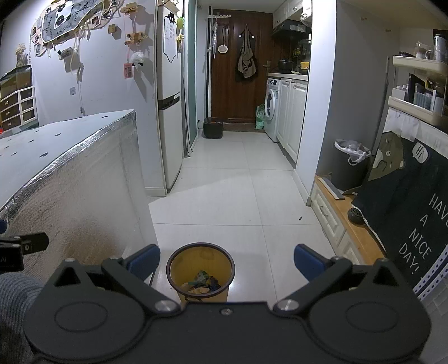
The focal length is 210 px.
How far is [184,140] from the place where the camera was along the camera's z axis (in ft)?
6.609

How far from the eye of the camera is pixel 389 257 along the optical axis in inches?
26.60

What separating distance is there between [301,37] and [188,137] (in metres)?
2.155

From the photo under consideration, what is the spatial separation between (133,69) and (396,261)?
1.704 meters

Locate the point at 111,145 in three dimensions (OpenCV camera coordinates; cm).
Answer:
(-34.1, -14.3, 52.2)

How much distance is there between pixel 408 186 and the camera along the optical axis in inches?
23.79

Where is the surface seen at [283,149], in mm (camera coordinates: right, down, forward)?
(639, -522, 2367)

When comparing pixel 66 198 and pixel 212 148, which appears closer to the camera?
pixel 66 198

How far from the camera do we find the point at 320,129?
1.259m

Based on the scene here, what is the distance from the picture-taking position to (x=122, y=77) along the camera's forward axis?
3.424 feet

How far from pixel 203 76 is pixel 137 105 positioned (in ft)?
6.255

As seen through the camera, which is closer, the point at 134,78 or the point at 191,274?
the point at 191,274

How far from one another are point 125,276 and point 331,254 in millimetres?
1250

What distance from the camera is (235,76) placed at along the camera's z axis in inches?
112.17

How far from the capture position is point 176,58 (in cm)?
130.8

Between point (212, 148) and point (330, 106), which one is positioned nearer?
point (330, 106)

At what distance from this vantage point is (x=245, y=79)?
2883 mm
